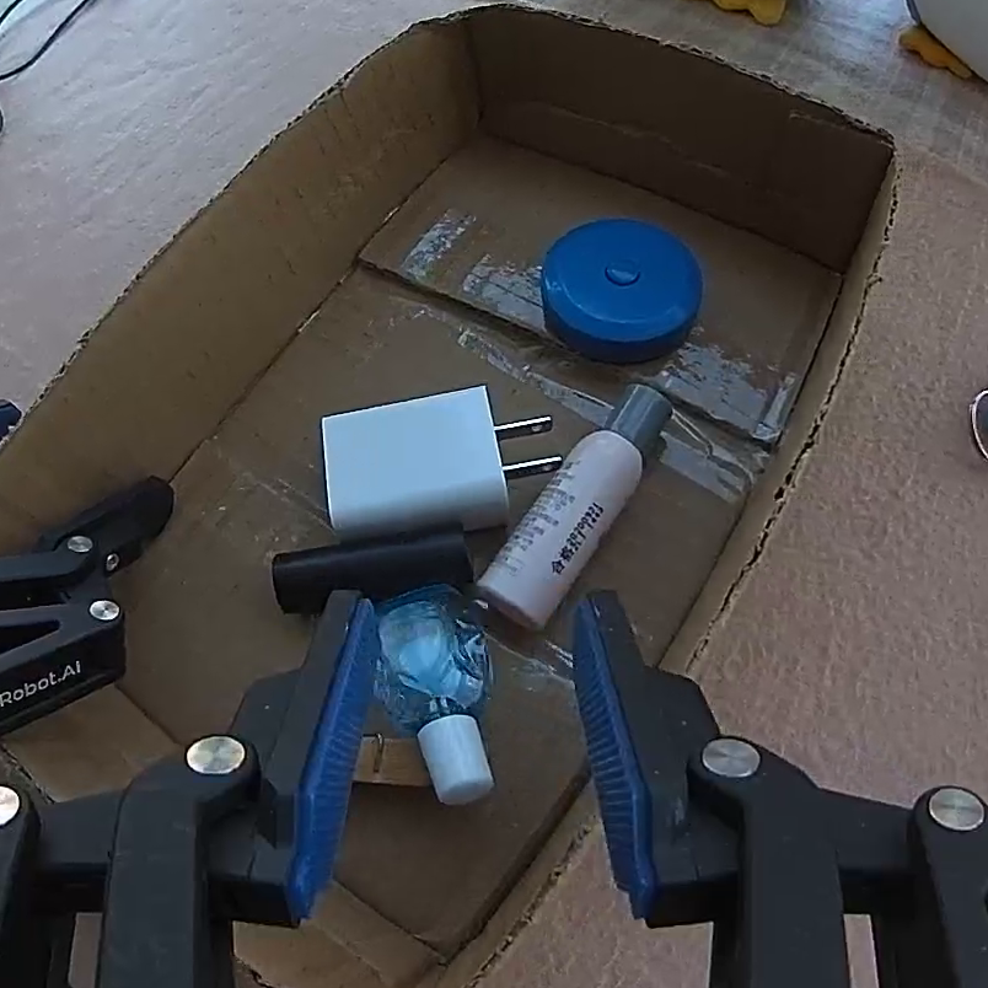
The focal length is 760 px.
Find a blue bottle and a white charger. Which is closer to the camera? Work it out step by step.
Blue bottle: at (430, 681), depth: about 16.9 cm
White charger: at (403, 465), depth: about 19.4 cm
Comparison: 16.9 < 19.4
Closer: blue bottle
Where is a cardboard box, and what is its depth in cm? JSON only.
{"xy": [369, 266], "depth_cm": 25.9}
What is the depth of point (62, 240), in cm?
29.8
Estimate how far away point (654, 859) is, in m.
0.07
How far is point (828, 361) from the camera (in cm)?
16.9
